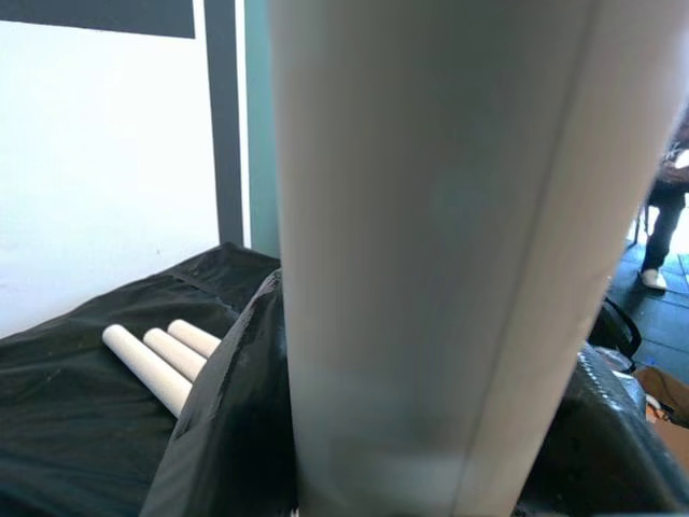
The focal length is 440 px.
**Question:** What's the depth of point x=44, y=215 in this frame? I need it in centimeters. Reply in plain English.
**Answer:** The z-distance from the camera to point x=44, y=215 is 57.7 centimeters.

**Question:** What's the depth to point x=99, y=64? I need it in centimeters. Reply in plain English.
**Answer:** Relative to the camera, point x=99, y=64 sits at a depth of 59.3 centimeters.

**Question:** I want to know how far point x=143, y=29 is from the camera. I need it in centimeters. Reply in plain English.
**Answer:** The range from the camera to point x=143, y=29 is 63.7 centimeters.

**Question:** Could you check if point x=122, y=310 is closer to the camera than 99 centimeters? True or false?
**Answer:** True.

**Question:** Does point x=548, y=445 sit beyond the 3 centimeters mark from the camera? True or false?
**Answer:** True.

